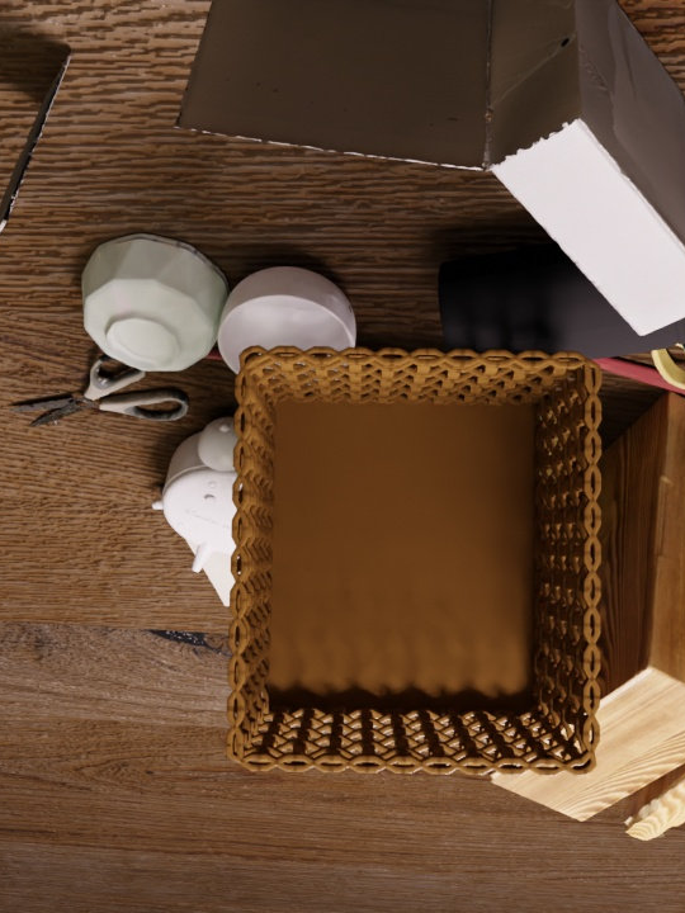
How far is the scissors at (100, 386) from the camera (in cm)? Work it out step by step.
Opposite edges: (12, 404), (188, 398)
True span across the view ≈ 15.2 cm
Span in pixels = √((188 - 12)² + (404 - 398)²) = 176 px
Focal length ≈ 1160 px
Depth = focal length × true span / span in pixels = 1160 × 15.2 / 176 = 100.2 cm
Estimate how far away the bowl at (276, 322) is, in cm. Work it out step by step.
Opposite edges: (216, 343), (354, 313)
True span across the view ≈ 10.7 cm
Span in pixels = √((354 - 216)² + (343 - 313)²) = 141 px
Depth = focal length × true span / span in pixels = 1160 × 10.7 / 141 = 88.0 cm
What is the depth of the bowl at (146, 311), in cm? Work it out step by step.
Opposite edges: (81, 293), (228, 293)
True span across the view ≈ 11.2 cm
Span in pixels = 228 - 81 = 147 px
Depth = focal length × true span / span in pixels = 1160 × 11.2 / 147 = 88.4 cm
